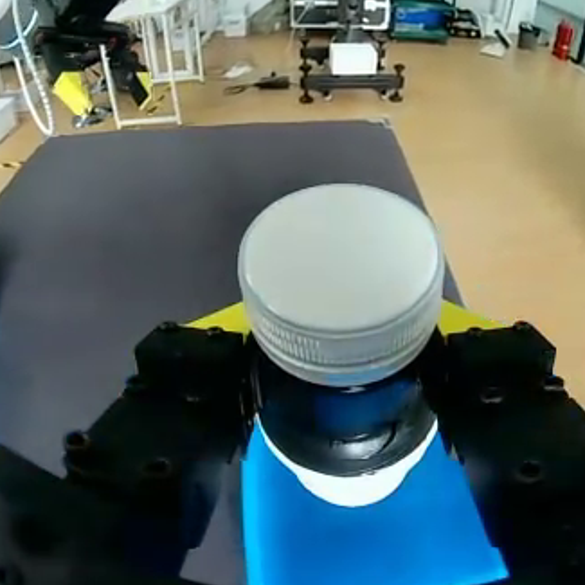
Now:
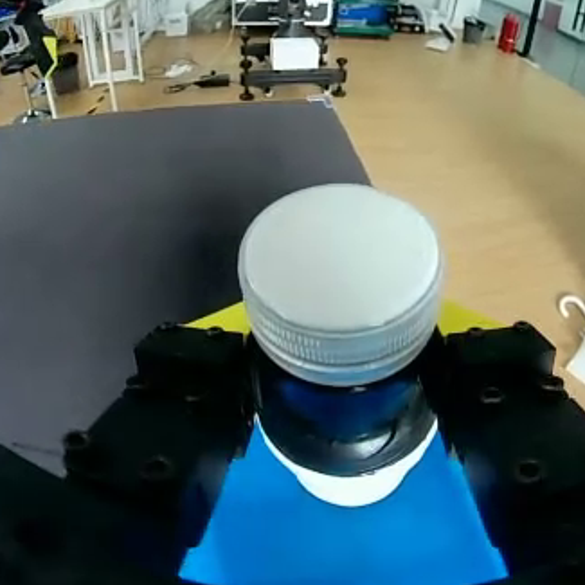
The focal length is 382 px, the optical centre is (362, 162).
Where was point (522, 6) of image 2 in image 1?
[577, 11]
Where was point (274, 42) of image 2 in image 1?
[333, 46]
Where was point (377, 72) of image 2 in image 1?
[433, 78]
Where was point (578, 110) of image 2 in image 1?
out of view
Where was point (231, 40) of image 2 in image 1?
[291, 43]
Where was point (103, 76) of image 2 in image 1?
[164, 75]
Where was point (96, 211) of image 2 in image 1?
[179, 220]
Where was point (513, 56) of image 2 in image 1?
[567, 63]
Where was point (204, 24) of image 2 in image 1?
[263, 25]
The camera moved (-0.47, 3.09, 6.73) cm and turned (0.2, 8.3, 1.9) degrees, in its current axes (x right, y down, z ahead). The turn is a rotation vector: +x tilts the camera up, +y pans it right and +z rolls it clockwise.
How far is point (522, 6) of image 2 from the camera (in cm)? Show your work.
Match in image 1: (577, 11)
Lens distortion: too large to triangulate
Estimated depth ≈ 387.3 cm
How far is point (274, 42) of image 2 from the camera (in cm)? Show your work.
Match in image 1: (333, 46)
Lens distortion: too large to triangulate
Estimated depth ≈ 225.9 cm
